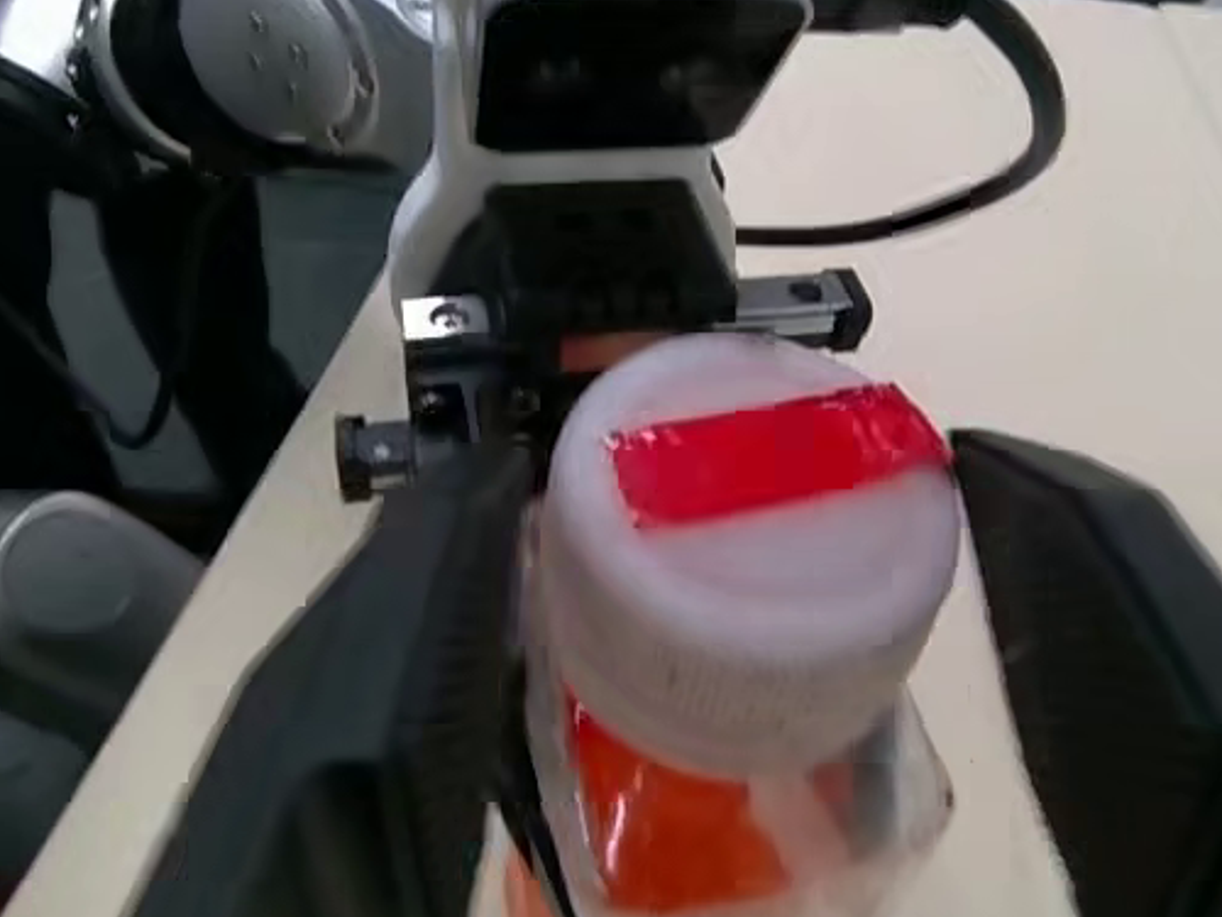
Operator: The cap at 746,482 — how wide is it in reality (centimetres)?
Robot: 4.0
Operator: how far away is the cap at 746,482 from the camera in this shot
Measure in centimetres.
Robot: 9.7
